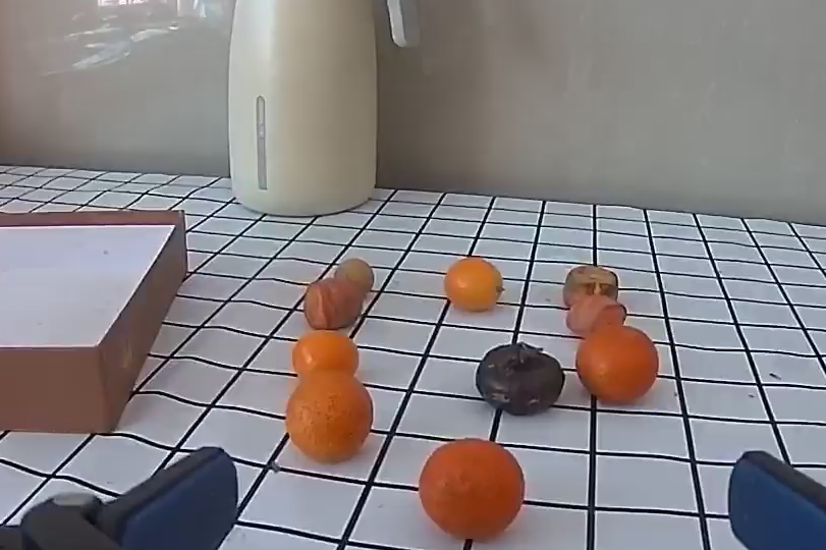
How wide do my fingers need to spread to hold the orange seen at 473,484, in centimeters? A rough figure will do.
4 centimeters.
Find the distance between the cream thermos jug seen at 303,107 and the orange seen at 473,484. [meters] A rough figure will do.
0.42 meters.
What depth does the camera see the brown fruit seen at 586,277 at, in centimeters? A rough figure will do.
48 centimeters.
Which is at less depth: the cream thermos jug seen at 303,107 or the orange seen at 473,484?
The orange.
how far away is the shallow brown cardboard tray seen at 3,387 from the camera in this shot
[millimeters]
306 millimeters.
